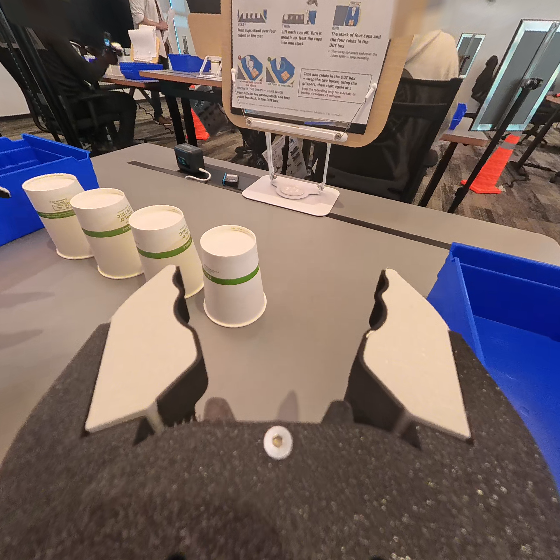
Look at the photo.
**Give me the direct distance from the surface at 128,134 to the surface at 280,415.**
Around 3.00 m

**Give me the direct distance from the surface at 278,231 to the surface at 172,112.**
Around 2.61 m

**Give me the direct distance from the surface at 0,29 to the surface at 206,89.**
Around 1.11 m

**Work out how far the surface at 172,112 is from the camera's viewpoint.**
Around 2.31 m

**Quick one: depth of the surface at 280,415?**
Around 0.24 m

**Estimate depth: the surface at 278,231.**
Around 0.49 m

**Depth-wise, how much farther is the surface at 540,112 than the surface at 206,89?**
Around 1.35 m

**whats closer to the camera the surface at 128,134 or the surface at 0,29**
The surface at 0,29

